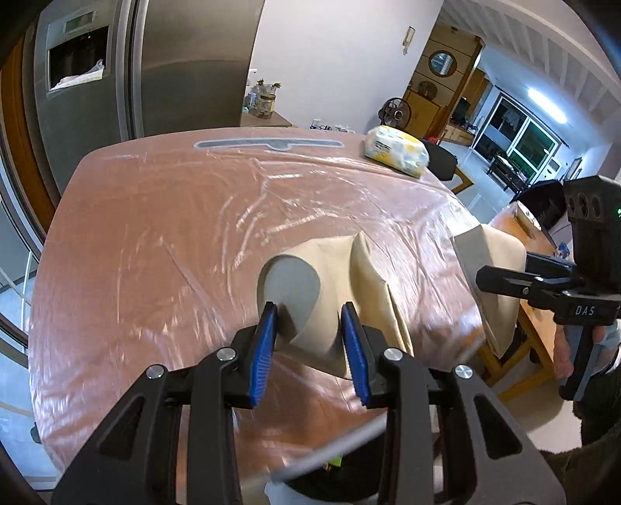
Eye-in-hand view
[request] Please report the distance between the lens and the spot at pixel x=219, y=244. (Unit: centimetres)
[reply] 21.2 centimetres
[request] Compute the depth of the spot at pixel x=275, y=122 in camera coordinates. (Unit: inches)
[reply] 54.1 inches
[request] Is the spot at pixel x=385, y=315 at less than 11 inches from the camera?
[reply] Yes
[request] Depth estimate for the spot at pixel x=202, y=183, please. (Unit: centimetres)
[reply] 25.8 centimetres
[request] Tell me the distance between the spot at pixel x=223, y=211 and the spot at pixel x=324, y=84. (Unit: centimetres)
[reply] 195.5 centimetres
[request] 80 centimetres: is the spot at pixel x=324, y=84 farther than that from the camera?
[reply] Yes
